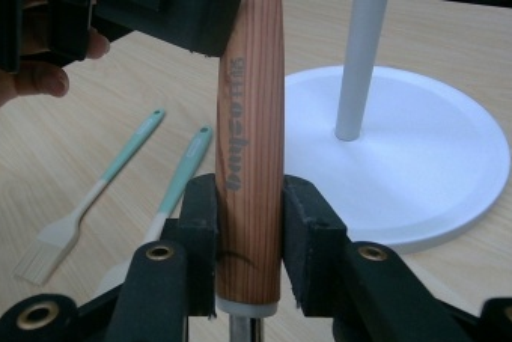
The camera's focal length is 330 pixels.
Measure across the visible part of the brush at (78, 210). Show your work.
Real size ≈ 20.0 cm
Opposite edges: (26, 277), (159, 108)
Size in pixels = √((159 - 26)² + (277 - 108)²) = 215 px
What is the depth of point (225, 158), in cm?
8.5
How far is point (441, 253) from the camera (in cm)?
19.5
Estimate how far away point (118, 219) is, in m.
0.261
